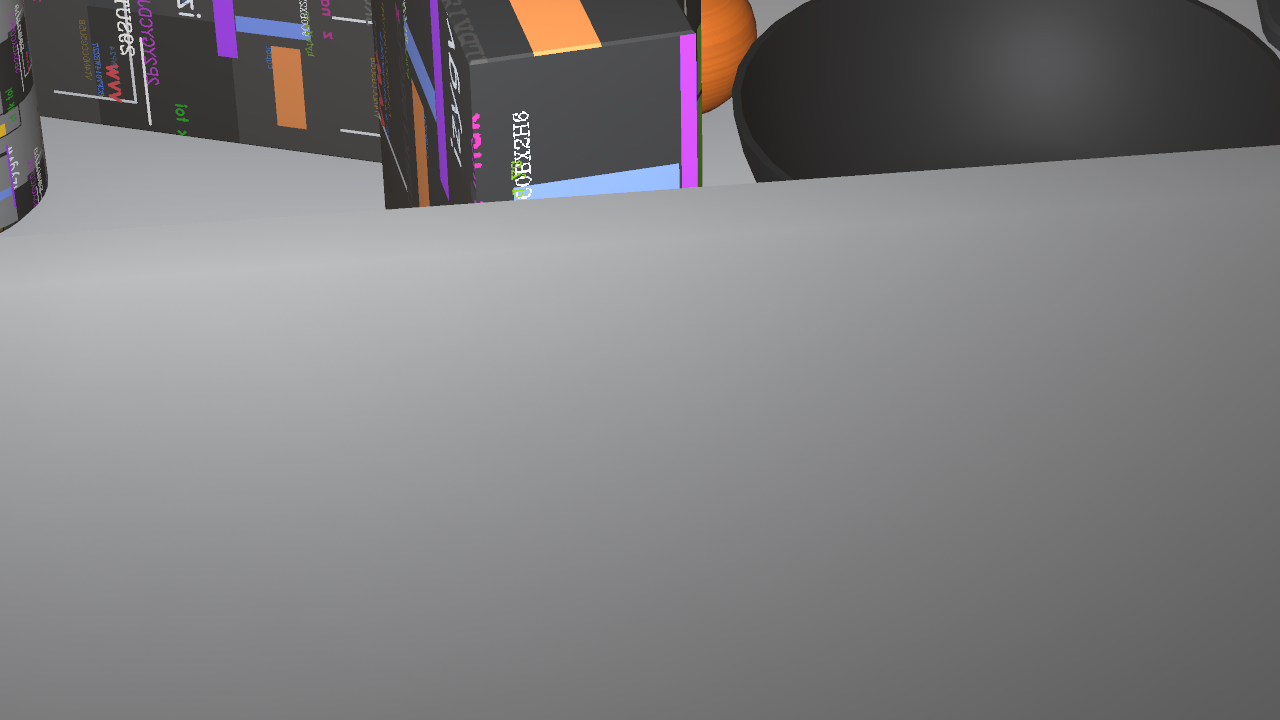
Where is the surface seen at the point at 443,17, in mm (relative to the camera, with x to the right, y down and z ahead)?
(-53, -92, 948)

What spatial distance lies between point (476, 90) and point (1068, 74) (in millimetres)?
388

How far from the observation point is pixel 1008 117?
1260mm

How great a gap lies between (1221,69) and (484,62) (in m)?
0.39

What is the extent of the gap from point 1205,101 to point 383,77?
31.0 cm

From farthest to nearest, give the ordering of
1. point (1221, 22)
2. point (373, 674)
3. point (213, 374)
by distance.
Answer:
point (1221, 22) > point (373, 674) > point (213, 374)

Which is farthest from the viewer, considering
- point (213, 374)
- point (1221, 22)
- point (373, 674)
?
point (1221, 22)

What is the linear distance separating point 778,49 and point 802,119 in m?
0.03

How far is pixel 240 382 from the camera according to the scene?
0.79m

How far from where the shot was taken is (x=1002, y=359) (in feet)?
2.65

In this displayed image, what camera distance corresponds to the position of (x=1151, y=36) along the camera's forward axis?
1.24 metres

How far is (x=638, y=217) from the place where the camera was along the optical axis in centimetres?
78.7

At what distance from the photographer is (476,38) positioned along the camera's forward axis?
3.044 ft

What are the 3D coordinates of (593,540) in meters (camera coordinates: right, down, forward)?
(-0.011, 0.042, 0.825)

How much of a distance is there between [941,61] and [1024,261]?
1.554 ft

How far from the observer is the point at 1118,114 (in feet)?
4.10

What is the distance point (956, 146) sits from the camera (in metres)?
1.26

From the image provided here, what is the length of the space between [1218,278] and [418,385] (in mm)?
184

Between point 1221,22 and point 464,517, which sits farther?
point 1221,22

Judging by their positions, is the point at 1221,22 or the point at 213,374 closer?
the point at 213,374

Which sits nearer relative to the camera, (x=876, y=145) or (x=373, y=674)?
(x=373, y=674)

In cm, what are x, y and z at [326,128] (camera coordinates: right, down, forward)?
(-11.4, -8.4, 128.0)

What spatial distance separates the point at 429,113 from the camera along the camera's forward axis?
3.284ft
